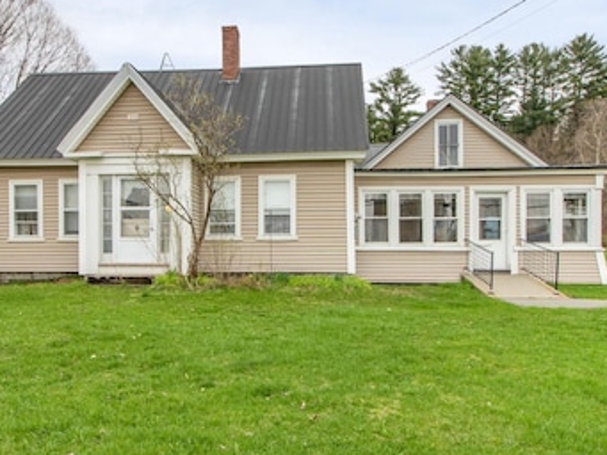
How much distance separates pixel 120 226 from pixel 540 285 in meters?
10.1

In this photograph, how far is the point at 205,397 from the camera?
445 centimetres

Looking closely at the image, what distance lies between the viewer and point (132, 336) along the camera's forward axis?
21.2 ft

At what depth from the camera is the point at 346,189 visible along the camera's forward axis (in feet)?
42.5

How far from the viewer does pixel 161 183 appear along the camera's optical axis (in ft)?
37.9

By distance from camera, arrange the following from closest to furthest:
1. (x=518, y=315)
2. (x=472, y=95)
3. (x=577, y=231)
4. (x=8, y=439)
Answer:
(x=8, y=439) < (x=518, y=315) < (x=577, y=231) < (x=472, y=95)

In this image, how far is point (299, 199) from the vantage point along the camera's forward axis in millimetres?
13006

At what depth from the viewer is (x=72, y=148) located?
1156 cm

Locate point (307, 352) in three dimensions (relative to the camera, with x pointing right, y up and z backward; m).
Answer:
(0.02, -1.44, -5.92)

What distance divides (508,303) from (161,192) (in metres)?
7.69

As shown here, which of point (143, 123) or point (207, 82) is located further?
point (207, 82)

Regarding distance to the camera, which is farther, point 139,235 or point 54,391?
point 139,235

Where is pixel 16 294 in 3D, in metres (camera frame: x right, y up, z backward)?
(-6.15, -1.43, -10.52)

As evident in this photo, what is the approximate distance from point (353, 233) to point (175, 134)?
497cm

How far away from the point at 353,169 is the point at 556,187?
5.44 metres

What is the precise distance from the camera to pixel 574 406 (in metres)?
4.57

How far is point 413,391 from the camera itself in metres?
4.79

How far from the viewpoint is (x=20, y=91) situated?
14982 millimetres

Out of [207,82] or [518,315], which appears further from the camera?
[207,82]

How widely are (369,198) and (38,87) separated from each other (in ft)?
34.7

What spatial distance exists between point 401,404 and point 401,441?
749 mm

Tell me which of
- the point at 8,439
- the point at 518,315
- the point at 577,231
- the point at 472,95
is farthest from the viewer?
the point at 472,95

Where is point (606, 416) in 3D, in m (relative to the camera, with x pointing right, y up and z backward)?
(2.42, -1.54, -4.38)
